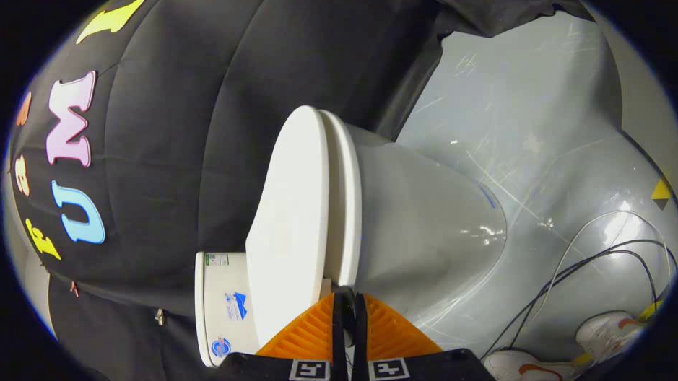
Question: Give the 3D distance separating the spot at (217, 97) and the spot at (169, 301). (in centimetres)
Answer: 113.2 cm

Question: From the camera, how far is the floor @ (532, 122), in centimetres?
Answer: 41.6 cm

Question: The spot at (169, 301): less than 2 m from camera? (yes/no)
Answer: Yes

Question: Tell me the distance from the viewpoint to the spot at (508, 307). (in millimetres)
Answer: 375 mm

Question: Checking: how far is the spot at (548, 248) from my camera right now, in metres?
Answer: 0.348 m

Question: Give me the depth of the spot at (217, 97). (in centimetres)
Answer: 53.8 cm

